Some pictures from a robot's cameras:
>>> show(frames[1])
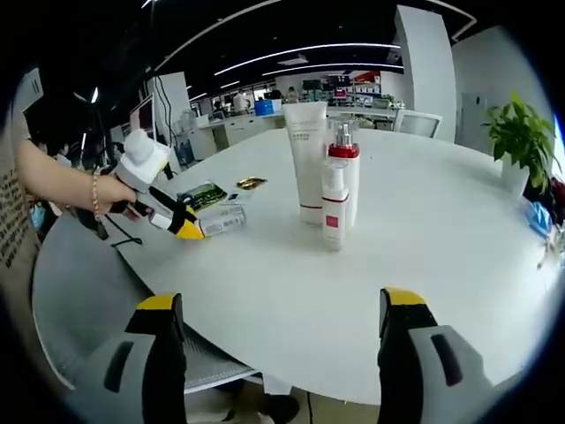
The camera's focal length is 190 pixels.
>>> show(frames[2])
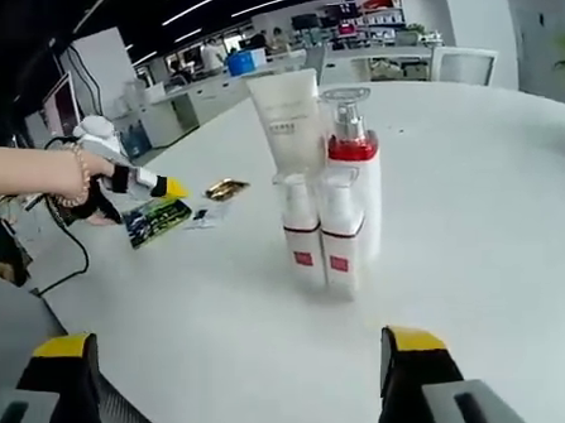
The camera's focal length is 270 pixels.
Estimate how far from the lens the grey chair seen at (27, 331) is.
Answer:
190 mm
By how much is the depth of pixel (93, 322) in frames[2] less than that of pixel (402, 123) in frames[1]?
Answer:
604 mm
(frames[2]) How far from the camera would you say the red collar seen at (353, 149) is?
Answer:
190 mm
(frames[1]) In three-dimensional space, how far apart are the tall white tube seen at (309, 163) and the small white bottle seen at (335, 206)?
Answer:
77 mm
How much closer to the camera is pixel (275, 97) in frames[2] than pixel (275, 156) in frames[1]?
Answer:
438 mm
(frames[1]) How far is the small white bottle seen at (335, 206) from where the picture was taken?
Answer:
205 mm
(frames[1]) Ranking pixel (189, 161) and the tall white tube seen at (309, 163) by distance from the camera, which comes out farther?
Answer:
Pixel (189, 161)
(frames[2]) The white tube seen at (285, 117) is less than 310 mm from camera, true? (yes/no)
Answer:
Yes
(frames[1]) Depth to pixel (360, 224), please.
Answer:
282 mm
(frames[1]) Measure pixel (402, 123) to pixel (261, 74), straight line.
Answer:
5246 mm
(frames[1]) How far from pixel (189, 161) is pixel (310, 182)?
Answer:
4094 mm
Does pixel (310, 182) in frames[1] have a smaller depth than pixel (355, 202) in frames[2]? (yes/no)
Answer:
No
